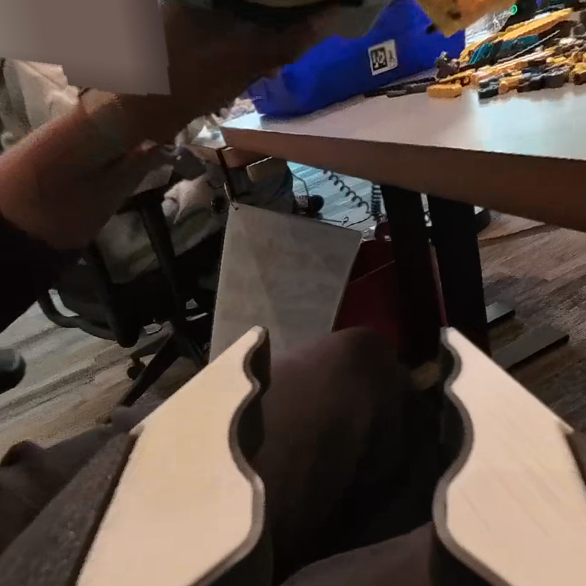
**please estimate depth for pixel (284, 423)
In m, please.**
0.384 m

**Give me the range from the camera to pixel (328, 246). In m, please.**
1.072 m

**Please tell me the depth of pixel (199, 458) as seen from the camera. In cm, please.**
8.5 cm

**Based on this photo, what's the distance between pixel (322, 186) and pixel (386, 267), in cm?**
183.8 cm

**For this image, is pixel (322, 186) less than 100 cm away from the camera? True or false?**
False

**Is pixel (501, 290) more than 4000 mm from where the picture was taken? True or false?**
False

